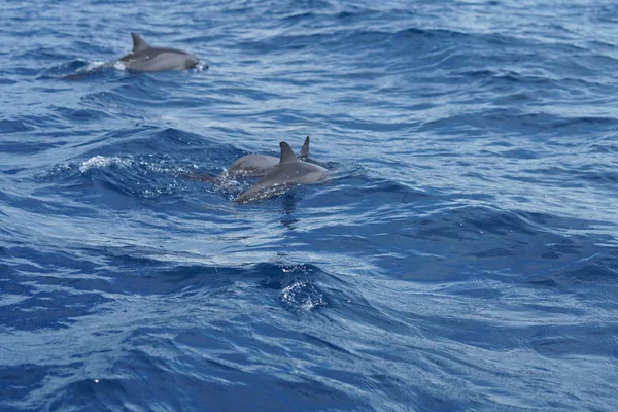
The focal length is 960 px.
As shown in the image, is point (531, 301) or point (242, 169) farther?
point (242, 169)

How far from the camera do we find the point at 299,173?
15.6m

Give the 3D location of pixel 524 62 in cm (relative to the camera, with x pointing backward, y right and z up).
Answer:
(-2514, 562, 374)

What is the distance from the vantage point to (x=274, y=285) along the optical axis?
10.6 m

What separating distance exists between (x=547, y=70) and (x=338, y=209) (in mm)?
11767

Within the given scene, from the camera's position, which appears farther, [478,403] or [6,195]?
[6,195]

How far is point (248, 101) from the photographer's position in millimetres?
22656

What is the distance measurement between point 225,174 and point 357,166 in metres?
2.31

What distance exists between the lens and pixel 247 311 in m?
9.89

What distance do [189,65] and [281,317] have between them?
16829 millimetres

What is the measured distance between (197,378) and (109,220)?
554 cm

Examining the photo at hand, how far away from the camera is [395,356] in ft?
30.8

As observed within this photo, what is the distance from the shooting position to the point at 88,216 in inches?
539

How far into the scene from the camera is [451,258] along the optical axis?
12.5m

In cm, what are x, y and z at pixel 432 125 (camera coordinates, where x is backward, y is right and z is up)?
(-1992, 254, 167)

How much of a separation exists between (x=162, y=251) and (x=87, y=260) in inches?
38.4

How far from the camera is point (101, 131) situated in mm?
18844

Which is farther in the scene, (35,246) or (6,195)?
(6,195)

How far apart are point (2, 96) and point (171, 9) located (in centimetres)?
1533

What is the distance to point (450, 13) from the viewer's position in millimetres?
32031

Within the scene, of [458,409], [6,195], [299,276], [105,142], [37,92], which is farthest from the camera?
[37,92]

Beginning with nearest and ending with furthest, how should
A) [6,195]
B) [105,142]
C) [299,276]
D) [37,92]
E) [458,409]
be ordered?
[458,409], [299,276], [6,195], [105,142], [37,92]

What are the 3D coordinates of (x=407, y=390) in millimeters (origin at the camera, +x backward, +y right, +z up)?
(-8625, 879, -1653)
